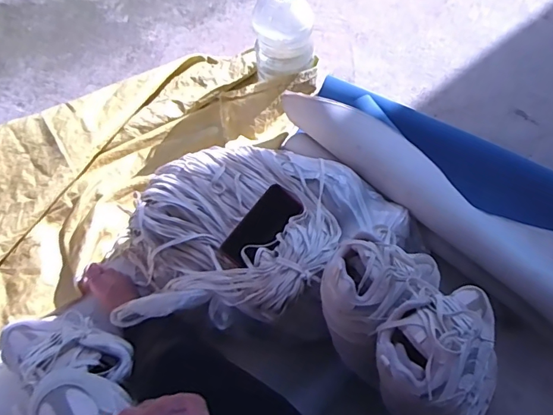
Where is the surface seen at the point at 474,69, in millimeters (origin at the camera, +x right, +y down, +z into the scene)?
(633, -439, 1317)

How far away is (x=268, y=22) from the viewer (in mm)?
1104

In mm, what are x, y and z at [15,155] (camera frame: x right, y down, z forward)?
(-632, -130, 1166)

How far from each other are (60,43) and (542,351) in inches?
63.35

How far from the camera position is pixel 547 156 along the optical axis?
114.4 centimetres

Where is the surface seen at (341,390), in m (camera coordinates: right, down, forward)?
(0.132, 0.362, 0.876)

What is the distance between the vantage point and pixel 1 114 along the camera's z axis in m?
1.340

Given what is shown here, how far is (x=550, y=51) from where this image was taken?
1352 millimetres

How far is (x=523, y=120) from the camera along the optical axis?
1.219 metres

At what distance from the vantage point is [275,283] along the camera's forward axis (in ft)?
2.429

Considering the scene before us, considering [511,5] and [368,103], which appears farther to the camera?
[511,5]

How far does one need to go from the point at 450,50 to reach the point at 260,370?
1146mm

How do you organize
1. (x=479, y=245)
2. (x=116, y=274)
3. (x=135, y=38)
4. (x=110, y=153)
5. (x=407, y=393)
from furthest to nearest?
1. (x=135, y=38)
2. (x=110, y=153)
3. (x=116, y=274)
4. (x=479, y=245)
5. (x=407, y=393)

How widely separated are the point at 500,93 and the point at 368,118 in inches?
21.55

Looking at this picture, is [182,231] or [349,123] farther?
[349,123]

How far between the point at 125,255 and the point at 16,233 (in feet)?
0.792

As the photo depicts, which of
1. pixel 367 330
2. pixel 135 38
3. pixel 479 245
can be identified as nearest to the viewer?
pixel 367 330

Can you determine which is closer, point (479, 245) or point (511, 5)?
point (479, 245)

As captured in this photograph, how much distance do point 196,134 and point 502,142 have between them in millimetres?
856

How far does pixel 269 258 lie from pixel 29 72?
1.095 meters

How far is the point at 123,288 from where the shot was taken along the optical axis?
3.085 ft

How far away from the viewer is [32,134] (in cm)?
117.5

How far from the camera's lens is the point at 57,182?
1.108 m
